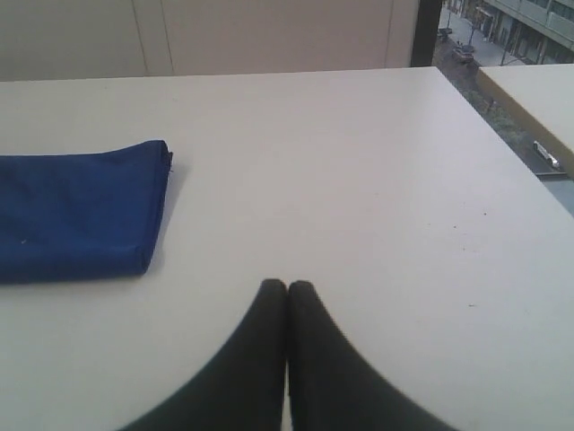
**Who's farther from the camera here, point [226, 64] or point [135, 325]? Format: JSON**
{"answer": "point [226, 64]"}

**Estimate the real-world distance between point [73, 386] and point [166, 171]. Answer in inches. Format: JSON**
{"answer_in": 8.8}

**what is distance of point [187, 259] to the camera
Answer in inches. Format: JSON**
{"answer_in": 14.4}

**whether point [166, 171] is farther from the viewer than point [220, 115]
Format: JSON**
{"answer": false}

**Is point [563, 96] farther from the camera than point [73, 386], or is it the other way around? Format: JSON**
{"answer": "point [563, 96]"}

